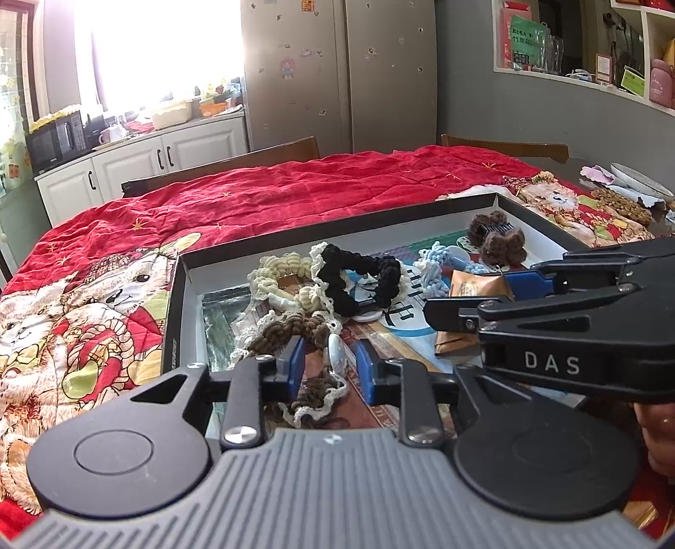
Under 200 mm from the camera, the point at (364, 230)? Return a boolean. Answer: False
farther from camera: the point at (511, 256) or the point at (345, 23)? Answer: the point at (345, 23)
Does the gap between the lens and the point at (105, 139) exceed 3000 mm? Return a boolean. Answer: False
Estimate, in the real 3D scene, the distance from the point at (105, 139) to the point at (345, 23). Answer: It comes to 1428 mm.
